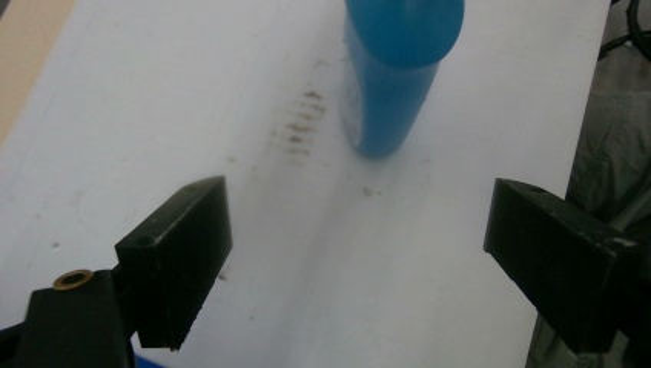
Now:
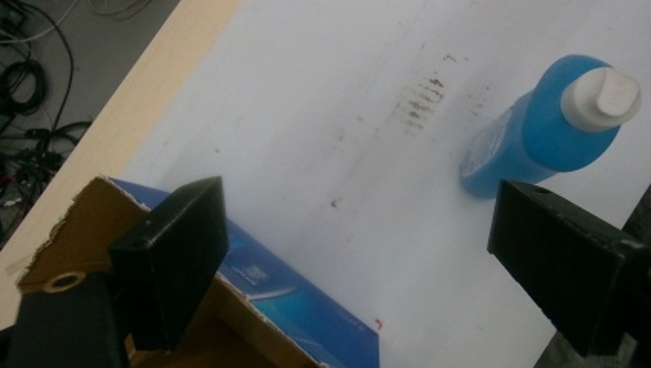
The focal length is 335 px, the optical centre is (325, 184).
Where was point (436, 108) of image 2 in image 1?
[320, 125]
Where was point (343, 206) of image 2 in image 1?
[234, 275]
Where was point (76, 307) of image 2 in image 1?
on the gripper
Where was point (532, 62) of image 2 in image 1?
hidden
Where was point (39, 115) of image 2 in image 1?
out of view
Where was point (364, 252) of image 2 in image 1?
[274, 328]
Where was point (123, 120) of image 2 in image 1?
out of view
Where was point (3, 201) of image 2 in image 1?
out of view
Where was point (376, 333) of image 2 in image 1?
out of view
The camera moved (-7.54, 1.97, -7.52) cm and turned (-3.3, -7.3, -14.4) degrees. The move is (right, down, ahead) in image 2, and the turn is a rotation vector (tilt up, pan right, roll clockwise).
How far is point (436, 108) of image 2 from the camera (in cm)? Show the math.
In image 1: (320, 125)
Lens distortion: small
Corrected for the turn = (320, 125) rotated by (3.3, 7.3, 14.4) degrees = (380, 110)
Disparity in x = 380 - 436 = -56 px
Pixels from centre = 380 - 325 = 55 px
Depth = (focal length × move right - pixels from centre × move ahead) / disparity = (335 × (-7.54) - 55 × (-7.52)) / (-56) = (-2525.9 - (-413.6)) / (-56) = -2112.3 / (-56) = 37.7 cm
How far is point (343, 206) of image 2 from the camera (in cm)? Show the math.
In image 1: (234, 275)
Lens distortion: small
Corrected for the turn = (234, 275) rotated by (3.3, 7.3, 14.4) degrees = (263, 233)
Disparity in x = 263 - 343 = -80 px
Pixels from centre = 263 - 325 = -62 px
Depth = (focal length × move right - pixels from centre × move ahead) / disparity = (335 × (-7.54) - (-62) × (-7.52)) / (-80) = (-2525.9 - 466.24) / (-80) = -2992.14 / (-80) = 37.4 cm
